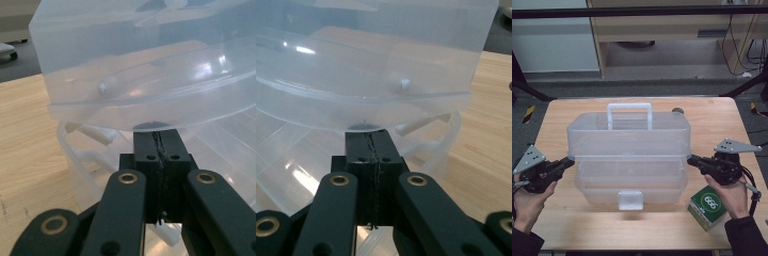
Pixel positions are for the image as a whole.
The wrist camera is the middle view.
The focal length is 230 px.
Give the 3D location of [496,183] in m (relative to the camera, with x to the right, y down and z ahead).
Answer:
(0.124, 0.062, 0.283)

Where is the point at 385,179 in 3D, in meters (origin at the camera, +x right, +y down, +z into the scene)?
(0.000, 0.018, 0.080)

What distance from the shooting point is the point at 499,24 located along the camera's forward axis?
182.4 cm

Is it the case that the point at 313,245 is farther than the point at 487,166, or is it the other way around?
the point at 487,166

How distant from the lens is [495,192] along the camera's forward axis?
0.900ft

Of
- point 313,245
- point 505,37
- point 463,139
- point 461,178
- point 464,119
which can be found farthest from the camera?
point 505,37

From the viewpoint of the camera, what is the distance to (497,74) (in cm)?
42.6

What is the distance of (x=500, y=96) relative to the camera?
1.263 ft

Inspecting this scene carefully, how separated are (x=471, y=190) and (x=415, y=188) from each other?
0.231 metres

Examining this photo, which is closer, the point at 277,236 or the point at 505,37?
the point at 277,236

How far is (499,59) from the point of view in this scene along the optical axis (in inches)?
18.04

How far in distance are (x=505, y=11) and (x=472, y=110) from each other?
5.681 feet

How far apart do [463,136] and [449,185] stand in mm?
80

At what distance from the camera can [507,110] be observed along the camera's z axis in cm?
36.3

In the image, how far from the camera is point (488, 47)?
1.615 meters

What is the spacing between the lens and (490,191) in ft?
0.903

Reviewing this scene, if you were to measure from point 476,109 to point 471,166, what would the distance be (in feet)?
0.351
